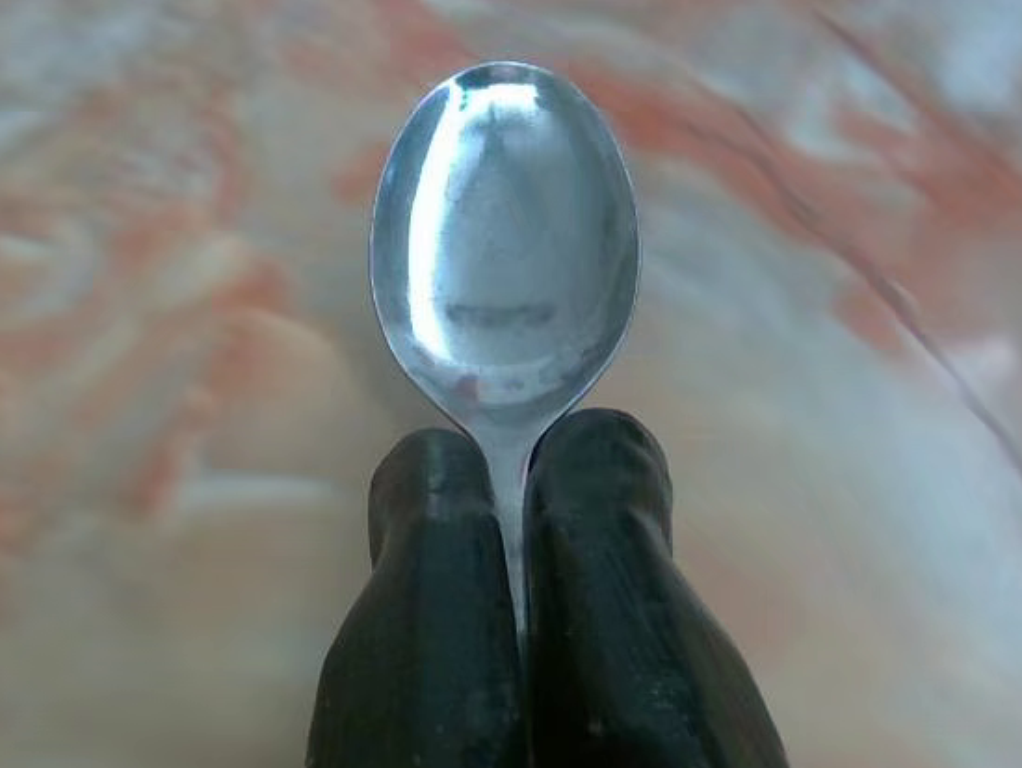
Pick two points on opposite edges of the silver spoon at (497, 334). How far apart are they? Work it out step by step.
Real span ≈ 3.9 cm
Endpoints: (372, 290), (601, 372)
Span in pixels = sqrt((601 - 372)^2 + (372 - 290)^2) = 243 px
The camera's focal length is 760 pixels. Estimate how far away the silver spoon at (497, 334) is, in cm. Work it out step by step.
Depth = focal length * real span / span in pixels = 760 * 3.9 / 243 = 12.2 cm
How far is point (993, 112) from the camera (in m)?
0.175
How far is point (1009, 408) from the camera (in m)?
0.131
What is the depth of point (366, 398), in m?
0.151
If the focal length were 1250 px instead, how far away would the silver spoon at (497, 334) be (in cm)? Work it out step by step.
Depth = focal length * real span / span in pixels = 1250 * 3.9 / 243 = 20.1 cm
